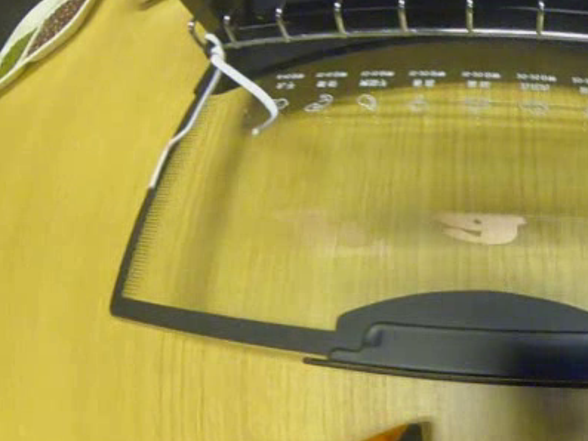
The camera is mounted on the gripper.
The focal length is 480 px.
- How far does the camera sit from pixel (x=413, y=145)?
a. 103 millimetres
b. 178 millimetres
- b.
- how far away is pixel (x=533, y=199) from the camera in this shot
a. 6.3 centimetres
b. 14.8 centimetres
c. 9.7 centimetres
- b.
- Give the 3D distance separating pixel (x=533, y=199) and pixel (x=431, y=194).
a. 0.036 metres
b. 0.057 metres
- a.
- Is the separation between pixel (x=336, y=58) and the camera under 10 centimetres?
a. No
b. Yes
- a.
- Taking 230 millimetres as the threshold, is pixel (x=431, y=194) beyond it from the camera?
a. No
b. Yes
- a.
